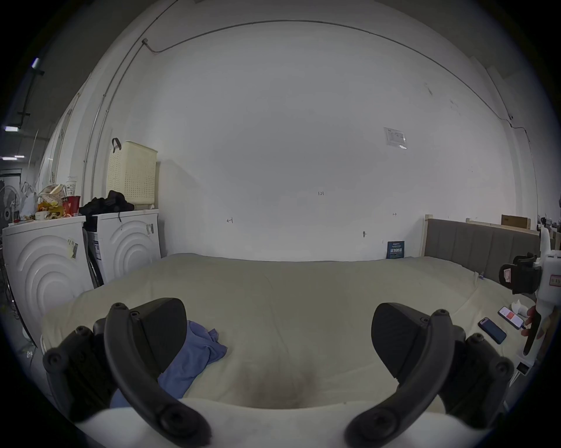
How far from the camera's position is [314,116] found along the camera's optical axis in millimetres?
1059

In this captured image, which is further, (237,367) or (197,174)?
(197,174)

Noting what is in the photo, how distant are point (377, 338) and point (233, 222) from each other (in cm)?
117.4

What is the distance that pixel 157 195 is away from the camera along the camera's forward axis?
1.189 metres

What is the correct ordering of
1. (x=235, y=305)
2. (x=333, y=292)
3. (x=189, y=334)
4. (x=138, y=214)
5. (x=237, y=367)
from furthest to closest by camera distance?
(x=138, y=214)
(x=333, y=292)
(x=235, y=305)
(x=189, y=334)
(x=237, y=367)

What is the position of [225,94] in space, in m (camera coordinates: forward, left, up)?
(1.070, 0.470, 1.107)

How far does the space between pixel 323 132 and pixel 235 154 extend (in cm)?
66.1

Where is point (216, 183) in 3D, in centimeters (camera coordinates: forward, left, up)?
(114.9, 47.9, 30.5)

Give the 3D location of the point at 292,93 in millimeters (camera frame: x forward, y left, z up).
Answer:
(1044, -95, 1047)

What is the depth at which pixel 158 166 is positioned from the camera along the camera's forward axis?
116.3cm

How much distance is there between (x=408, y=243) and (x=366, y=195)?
56.3 centimetres

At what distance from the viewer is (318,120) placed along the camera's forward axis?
3.479 ft

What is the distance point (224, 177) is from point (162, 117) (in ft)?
3.367

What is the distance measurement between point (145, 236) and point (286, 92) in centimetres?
152.8

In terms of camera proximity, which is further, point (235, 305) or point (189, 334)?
point (235, 305)

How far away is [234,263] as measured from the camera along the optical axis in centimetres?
104.2

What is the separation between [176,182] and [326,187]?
46.87 inches

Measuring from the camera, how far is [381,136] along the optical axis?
3.414 feet

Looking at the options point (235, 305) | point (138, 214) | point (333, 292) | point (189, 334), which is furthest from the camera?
point (138, 214)

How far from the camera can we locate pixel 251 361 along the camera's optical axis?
29.5 cm

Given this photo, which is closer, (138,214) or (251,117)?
(138,214)

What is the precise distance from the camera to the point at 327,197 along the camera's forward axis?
1.117m

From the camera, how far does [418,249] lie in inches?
43.25
